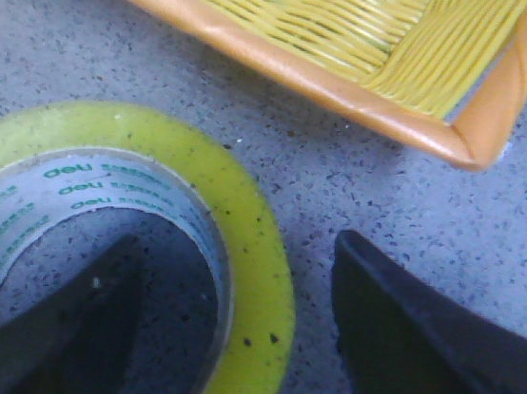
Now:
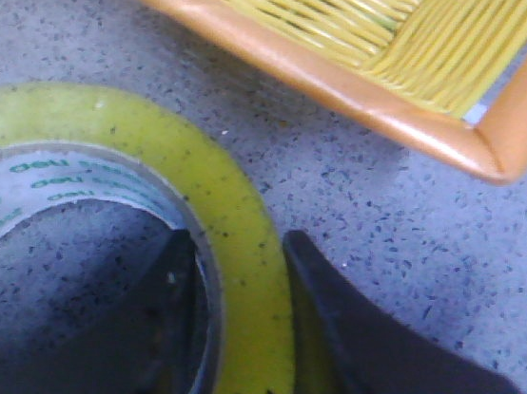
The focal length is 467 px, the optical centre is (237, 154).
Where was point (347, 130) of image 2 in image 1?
[349, 138]
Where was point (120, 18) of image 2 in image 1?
[148, 43]
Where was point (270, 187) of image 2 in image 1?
[280, 188]
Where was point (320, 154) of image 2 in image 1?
[324, 159]
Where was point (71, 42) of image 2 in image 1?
[106, 64]
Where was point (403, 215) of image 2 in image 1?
[402, 213]
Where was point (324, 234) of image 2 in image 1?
[330, 230]
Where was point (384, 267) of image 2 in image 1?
hidden
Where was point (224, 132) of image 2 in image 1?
[238, 140]
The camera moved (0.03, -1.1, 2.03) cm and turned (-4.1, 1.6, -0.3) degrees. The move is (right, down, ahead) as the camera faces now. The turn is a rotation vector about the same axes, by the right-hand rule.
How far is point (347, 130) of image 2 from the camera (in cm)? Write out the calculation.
Same point in image 1: (349, 138)
Lens distortion: small
Without the rotation = (349, 138) rotated by (4.1, -1.6, 0.3) degrees = (336, 105)
Parallax in y = 105 - 130 = -25 px
Pixels from centre = 105 - 154 = -49 px
Depth = (focal length · move down - pixels from centre · move ahead) / parallax = (467 · (-1.1) - (-49) · 2.03) / (-25) = (-513.7 - (-99.47)) / (-25) = -414.23 / (-25) = 16.6 cm
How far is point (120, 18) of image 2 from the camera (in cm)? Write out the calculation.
Same point in image 1: (148, 43)
Lens distortion: small
Without the rotation = (148, 43) rotated by (4.1, -1.6, 0.3) degrees = (133, 6)
Parallax in x = 133 - 120 = 13 px
Pixels from centre = 133 - 237 = -104 px
Depth = (focal length · move right - pixels from centre · move ahead) / parallax = (467 · 0.03 - (-104) · 2.03) / 13 = (14.01 - (-211.12)) / 13 = 225.13 / 13 = 17.3 cm
